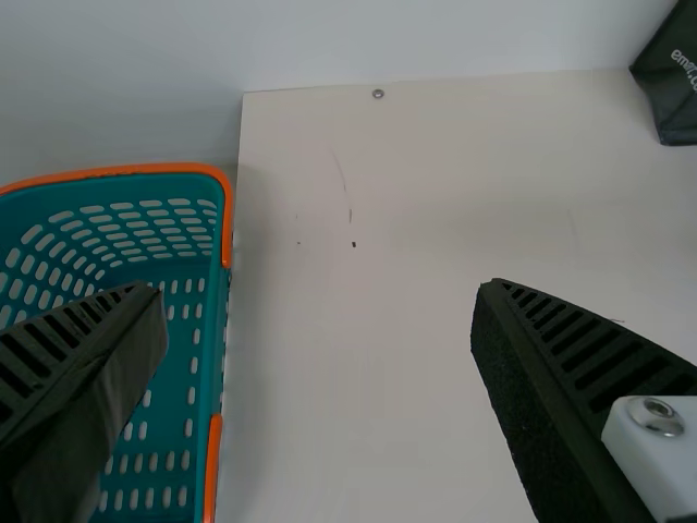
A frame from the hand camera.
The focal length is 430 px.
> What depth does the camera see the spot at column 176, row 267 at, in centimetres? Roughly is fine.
Approx. 59 centimetres
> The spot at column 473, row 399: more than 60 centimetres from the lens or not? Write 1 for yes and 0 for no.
0
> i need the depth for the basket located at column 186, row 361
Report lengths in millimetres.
Approx. 540 millimetres
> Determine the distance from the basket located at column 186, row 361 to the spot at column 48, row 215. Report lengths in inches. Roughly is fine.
Approx. 9 inches
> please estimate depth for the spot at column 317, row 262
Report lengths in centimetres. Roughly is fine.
Approx. 44 centimetres
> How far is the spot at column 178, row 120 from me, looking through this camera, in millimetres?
Approx. 572 millimetres
